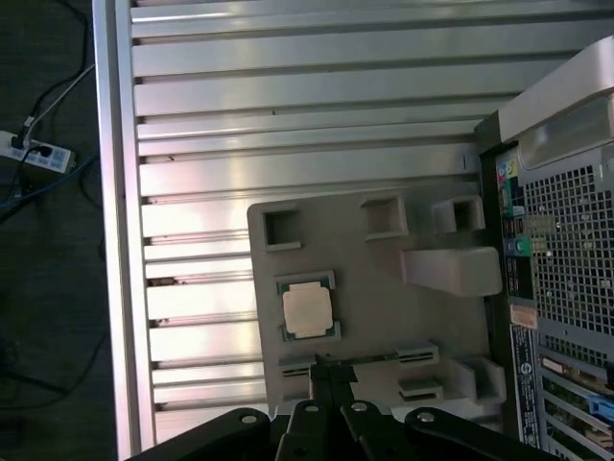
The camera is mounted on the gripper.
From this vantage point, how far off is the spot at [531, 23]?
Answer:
about 15.1 inches
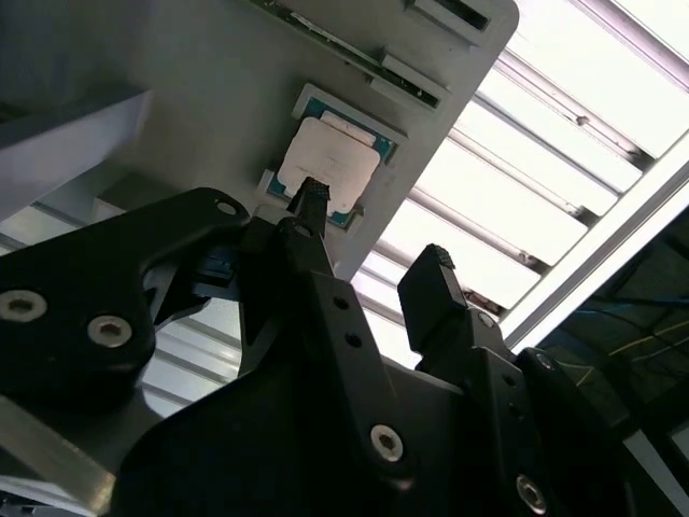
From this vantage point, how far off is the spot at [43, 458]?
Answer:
about 2.2 inches
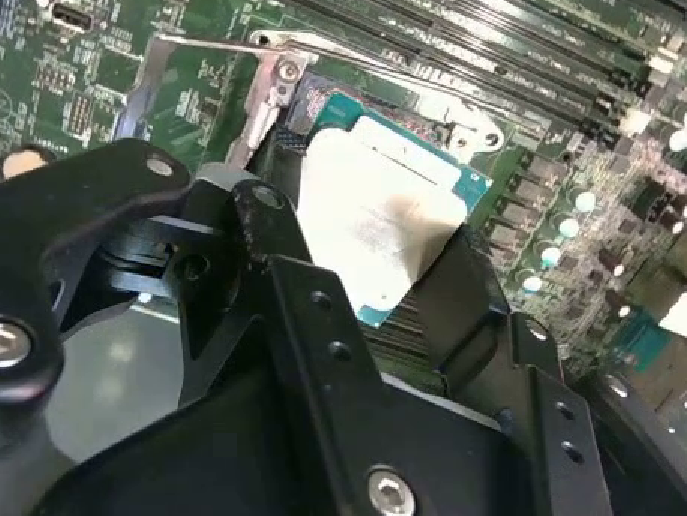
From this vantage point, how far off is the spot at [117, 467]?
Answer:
about 2.5 inches
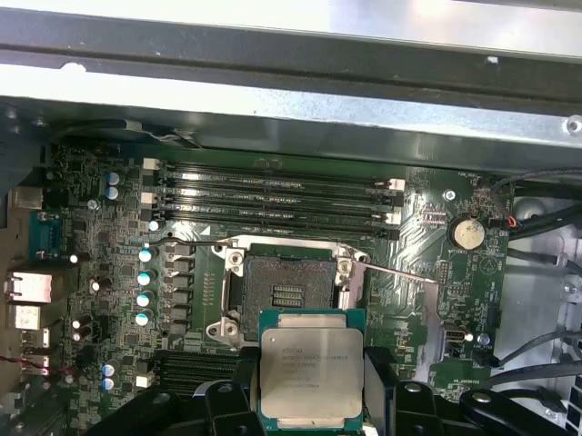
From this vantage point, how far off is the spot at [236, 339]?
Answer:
about 9.4 inches
